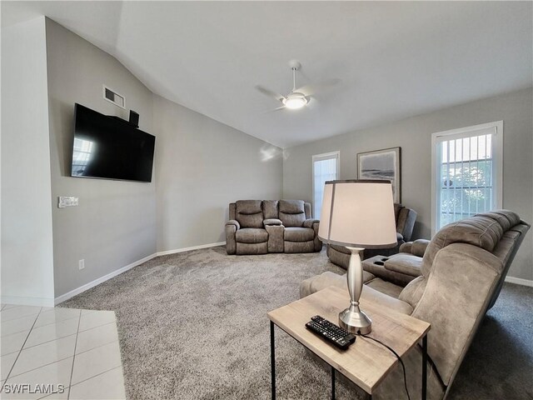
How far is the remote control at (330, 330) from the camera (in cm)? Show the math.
Opposite edges: (309, 320), (352, 344)
Real size parallel to the image plane ≈ 20.7 cm
Size in pixels = √((352 − 309)² + (344 − 320)²) = 49 px
Focal length ≈ 220 px
Distance = focal length × real size ÷ size in pixels = 220 × 20.7 ÷ 49 = 92.9 cm
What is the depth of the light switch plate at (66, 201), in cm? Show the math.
Opposite edges: (57, 202), (78, 202)
Real size parallel to the image plane ≈ 24.0 cm
Size in pixels = 78 − 57 = 21 px
Distance = focal length × real size ÷ size in pixels = 220 × 24.0 ÷ 21 = 251.4 cm
